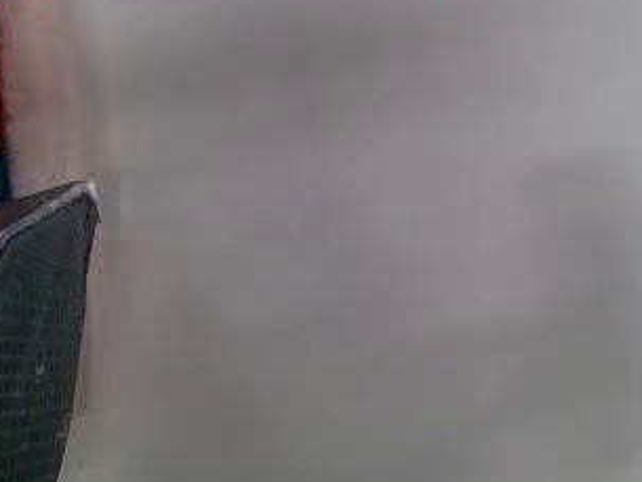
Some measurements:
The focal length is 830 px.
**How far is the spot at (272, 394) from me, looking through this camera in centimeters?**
It's roughly 11.8 centimetres from the lens.

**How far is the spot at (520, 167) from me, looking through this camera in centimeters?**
It's roughly 13.9 centimetres from the lens.

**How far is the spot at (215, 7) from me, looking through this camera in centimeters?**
It's roughly 13.3 centimetres from the lens.

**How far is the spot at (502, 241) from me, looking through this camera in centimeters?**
It's roughly 13.4 centimetres from the lens.

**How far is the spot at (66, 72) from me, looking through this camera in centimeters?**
It's roughly 12.1 centimetres from the lens.

